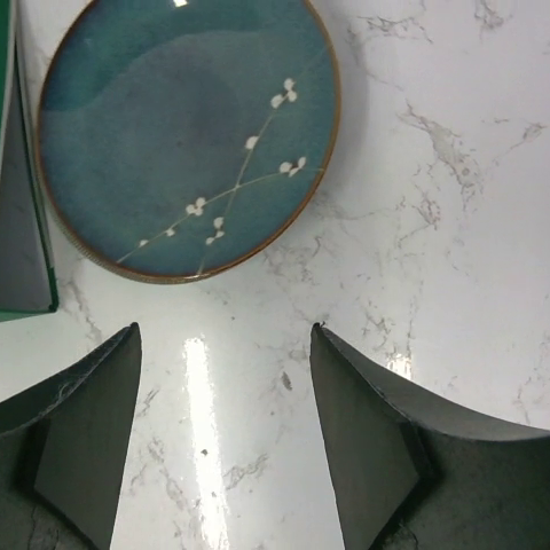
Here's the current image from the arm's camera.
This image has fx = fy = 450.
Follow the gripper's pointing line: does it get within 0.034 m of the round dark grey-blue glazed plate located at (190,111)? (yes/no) no
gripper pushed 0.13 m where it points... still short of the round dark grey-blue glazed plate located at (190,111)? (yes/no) yes
